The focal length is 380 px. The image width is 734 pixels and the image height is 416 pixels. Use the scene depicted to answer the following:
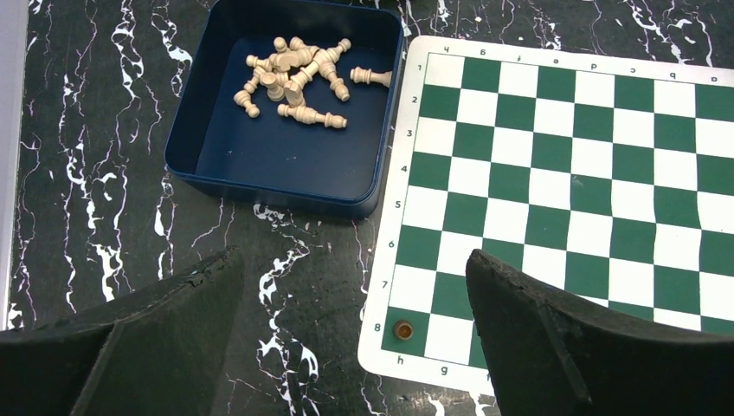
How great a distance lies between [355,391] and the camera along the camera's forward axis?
0.314 metres

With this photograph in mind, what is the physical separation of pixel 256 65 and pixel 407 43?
157mm

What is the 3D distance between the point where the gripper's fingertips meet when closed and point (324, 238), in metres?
0.200

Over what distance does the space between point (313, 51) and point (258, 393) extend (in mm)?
323

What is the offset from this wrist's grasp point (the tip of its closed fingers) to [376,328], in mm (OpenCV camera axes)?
(16, 83, 174)

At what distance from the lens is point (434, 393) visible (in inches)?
12.18

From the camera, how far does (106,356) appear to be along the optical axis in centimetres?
6.7

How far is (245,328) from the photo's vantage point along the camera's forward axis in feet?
1.088

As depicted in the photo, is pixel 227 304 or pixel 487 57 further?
pixel 487 57

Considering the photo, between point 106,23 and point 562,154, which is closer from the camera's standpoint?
point 562,154

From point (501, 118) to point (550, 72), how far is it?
0.236 ft

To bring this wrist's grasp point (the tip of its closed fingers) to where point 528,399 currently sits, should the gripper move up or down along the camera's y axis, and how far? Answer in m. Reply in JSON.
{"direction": "down", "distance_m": 0.030}

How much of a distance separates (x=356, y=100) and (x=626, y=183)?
0.265m

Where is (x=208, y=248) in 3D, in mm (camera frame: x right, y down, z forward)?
(-143, 34, 351)

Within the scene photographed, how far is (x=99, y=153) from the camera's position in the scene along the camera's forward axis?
1.250 ft

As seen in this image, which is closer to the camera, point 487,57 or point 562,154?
point 562,154

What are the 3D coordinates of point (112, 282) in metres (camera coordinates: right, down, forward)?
(-0.233, 0.067, 0.349)

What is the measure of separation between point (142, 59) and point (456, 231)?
0.380 meters

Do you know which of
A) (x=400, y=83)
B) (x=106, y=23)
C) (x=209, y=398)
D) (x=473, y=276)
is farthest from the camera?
(x=106, y=23)

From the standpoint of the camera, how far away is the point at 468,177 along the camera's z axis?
350 millimetres

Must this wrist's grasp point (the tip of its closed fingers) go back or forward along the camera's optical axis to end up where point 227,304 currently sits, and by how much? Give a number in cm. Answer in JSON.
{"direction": "back", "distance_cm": 2.0}

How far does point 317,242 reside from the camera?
34.6 centimetres

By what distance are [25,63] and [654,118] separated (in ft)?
2.175

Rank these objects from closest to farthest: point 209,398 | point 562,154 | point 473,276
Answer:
1. point 209,398
2. point 473,276
3. point 562,154

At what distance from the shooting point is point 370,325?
1.064ft

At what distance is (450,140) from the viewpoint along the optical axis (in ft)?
1.183

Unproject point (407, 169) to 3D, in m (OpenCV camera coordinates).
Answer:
(0.045, -0.040, 0.356)
